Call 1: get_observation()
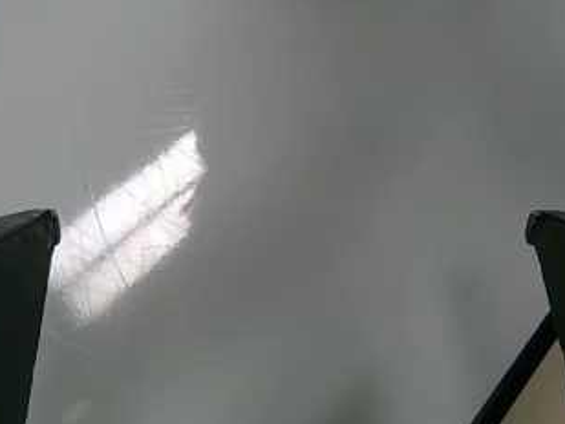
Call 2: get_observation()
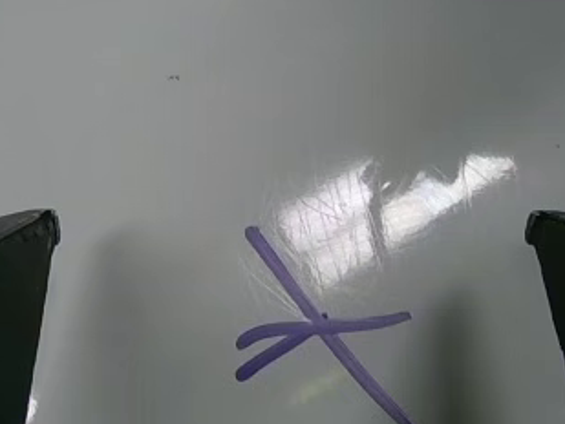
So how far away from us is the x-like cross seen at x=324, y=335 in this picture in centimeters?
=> ~12 cm
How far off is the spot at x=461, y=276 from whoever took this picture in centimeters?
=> ~13 cm
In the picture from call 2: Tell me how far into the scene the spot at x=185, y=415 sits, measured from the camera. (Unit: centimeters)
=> ~11 cm
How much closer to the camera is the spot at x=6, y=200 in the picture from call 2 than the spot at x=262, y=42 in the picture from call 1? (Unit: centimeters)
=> 5 cm
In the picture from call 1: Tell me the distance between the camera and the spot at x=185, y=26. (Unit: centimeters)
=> ~16 cm
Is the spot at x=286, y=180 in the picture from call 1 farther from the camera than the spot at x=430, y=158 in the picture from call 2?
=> yep
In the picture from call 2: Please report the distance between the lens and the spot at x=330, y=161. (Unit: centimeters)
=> ~13 cm
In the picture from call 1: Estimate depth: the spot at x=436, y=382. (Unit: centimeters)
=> ~15 cm
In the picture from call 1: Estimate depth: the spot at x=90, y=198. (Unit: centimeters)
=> ~14 cm
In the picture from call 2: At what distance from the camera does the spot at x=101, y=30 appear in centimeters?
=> ~13 cm
